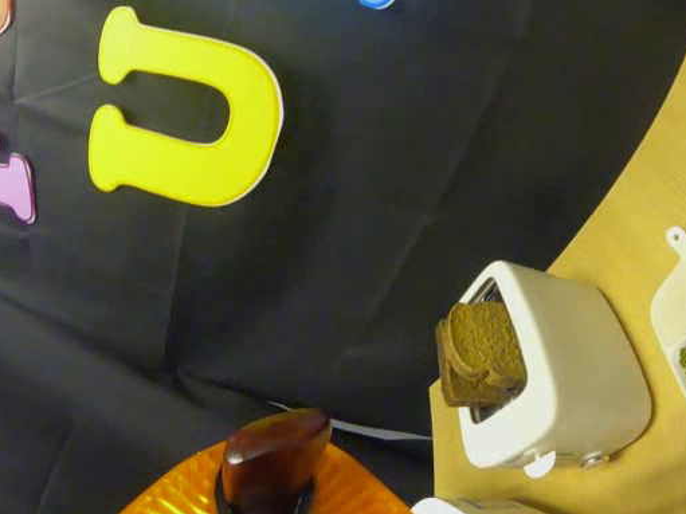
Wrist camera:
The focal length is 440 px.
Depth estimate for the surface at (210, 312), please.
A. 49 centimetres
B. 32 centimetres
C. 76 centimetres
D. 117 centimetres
C. 76 centimetres
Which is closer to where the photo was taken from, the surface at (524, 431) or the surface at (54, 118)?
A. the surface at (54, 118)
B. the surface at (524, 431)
B. the surface at (524, 431)
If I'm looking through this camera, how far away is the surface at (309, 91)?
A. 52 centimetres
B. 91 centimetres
A. 52 centimetres
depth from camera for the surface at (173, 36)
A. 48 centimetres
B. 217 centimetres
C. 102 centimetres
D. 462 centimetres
A. 48 centimetres
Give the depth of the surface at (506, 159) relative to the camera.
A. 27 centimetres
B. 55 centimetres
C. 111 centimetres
B. 55 centimetres
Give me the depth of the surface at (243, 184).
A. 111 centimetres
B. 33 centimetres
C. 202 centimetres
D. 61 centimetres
D. 61 centimetres
